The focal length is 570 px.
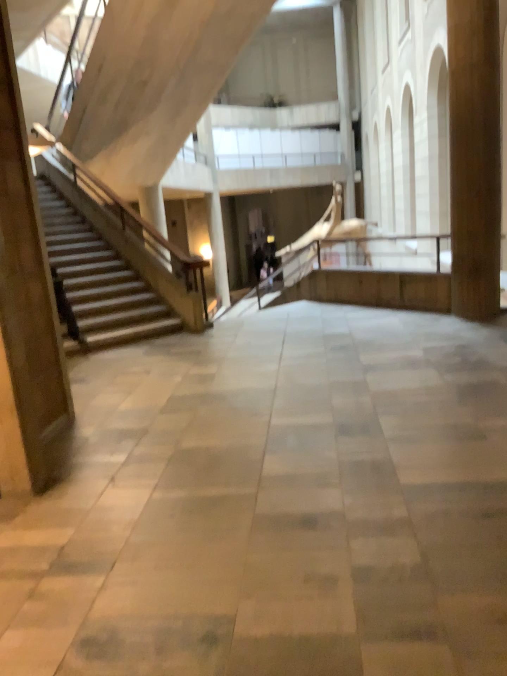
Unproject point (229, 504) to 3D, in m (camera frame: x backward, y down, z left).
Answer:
(-3.02, 0.93, 0.12)

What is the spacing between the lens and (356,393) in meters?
4.56

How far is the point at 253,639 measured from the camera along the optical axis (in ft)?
6.74

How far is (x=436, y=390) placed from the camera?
4.41m

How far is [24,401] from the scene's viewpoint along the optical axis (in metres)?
3.19

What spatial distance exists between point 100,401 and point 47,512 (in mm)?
1771

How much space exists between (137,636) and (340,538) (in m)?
1.00

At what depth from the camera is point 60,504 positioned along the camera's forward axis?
316cm

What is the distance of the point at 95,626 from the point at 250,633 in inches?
24.3

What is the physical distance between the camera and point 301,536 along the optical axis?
2.67 meters

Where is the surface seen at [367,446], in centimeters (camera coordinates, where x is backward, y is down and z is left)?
(-356, 73, -72)

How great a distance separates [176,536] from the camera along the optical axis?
2.76 metres

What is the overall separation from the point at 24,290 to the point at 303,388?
235 centimetres

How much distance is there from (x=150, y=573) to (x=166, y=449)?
4.42ft

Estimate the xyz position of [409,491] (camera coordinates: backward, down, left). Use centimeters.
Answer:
(-297, 84, -82)

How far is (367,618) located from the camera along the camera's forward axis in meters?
2.11

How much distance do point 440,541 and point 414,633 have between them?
1.93ft

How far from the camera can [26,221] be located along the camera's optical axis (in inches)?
159
